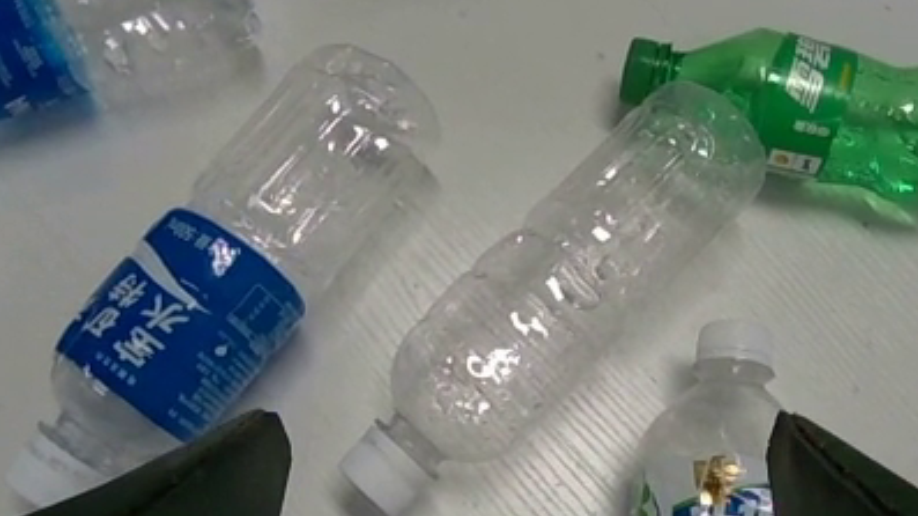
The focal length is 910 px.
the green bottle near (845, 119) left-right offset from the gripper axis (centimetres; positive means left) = -12.4
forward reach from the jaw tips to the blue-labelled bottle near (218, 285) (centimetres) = 13.6
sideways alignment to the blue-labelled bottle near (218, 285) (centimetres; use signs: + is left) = 11.9
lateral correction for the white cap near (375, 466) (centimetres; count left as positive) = 6.3
